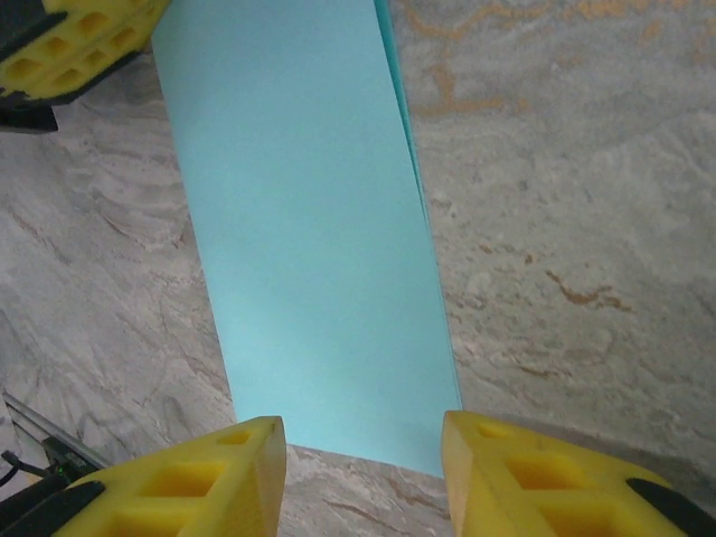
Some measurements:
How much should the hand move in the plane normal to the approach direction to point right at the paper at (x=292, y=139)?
Left 2.0 cm, up 5.2 cm.
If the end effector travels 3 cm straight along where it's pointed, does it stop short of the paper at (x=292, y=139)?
Yes.
